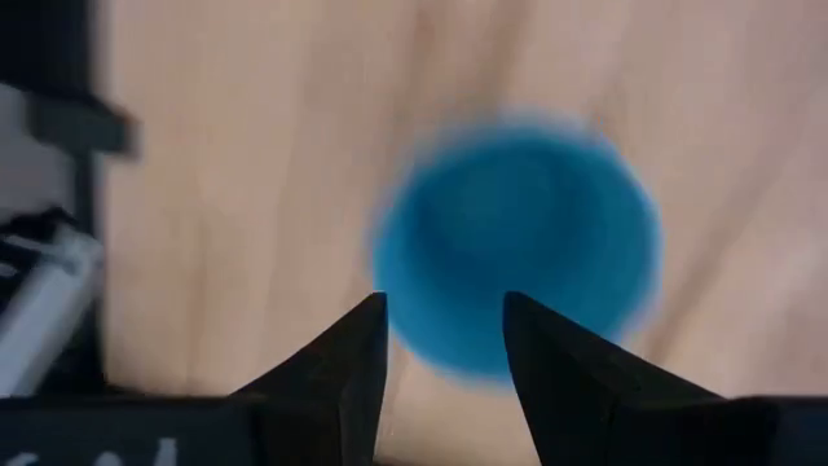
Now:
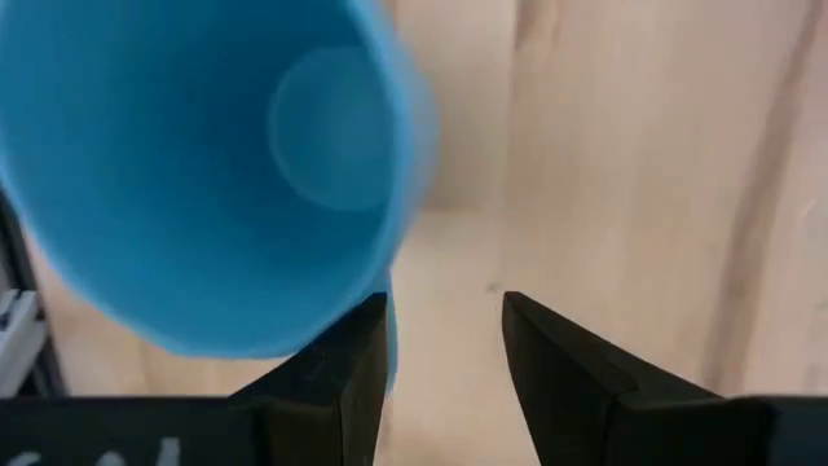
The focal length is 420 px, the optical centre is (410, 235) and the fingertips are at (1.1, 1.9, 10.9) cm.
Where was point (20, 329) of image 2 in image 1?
[87, 275]
